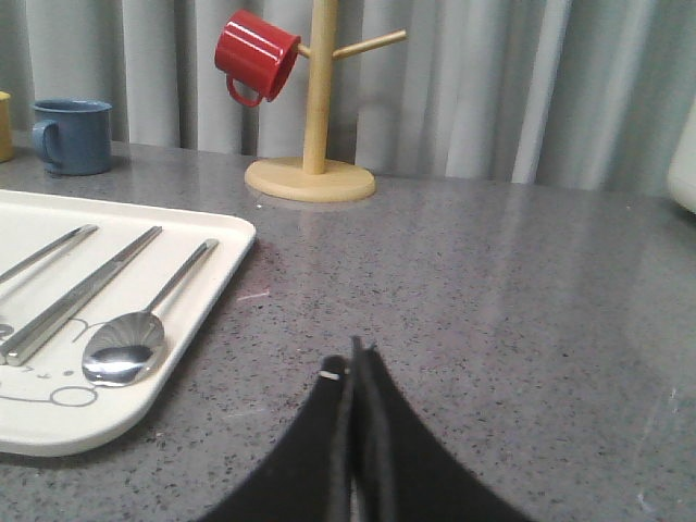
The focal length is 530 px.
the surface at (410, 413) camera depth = 88 mm.
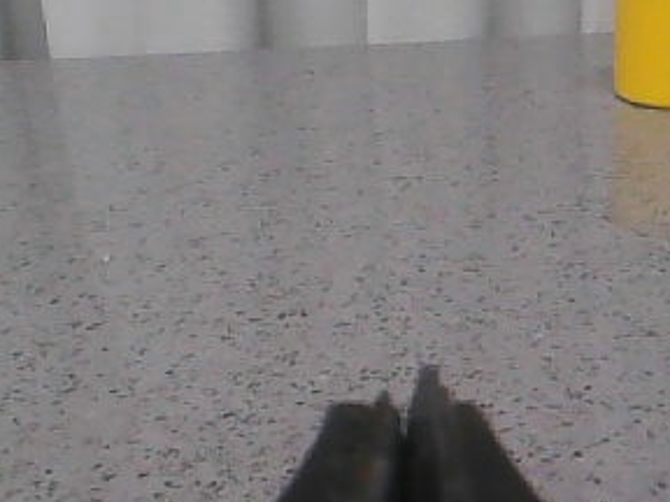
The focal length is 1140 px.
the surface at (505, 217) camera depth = 429 mm.
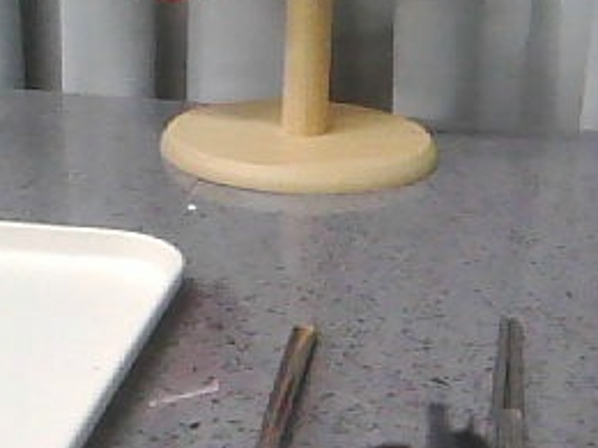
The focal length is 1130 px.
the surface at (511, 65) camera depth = 703 mm.
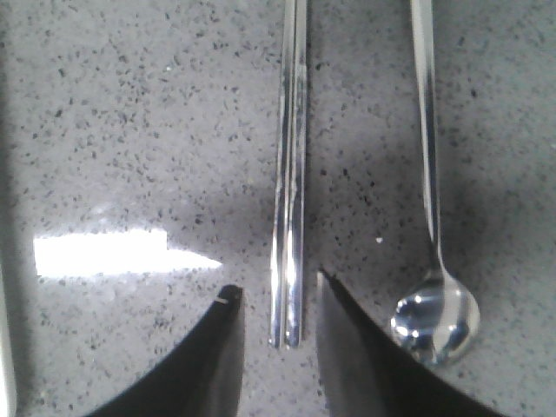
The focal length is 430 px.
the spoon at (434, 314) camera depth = 181 mm.
